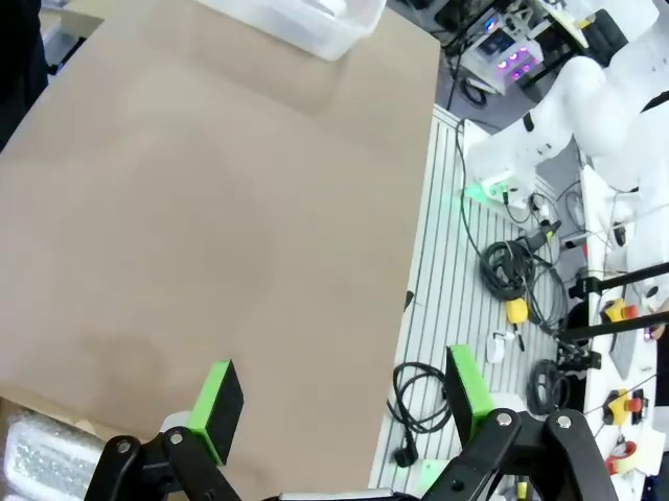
[INFO] the floor located at [504, 109]/the tub located at [315, 36] farther from lens: The floor
[INFO] the surface at [463, 258] depth: 31.7 inches
[INFO] nearest to cam (the surface at [286, 477]|the surface at [326, 325]): The surface at [286, 477]
[INFO] the surface at [525, 328] depth estimate: 33.0 inches
[INFO] the floor located at [504, 109]–the tub located at [315, 36] distance: 95.2 inches
[INFO] depth to the surface at [447, 79]: 87.3 inches
[INFO] the surface at [174, 479] distance from lens: 3.9 inches
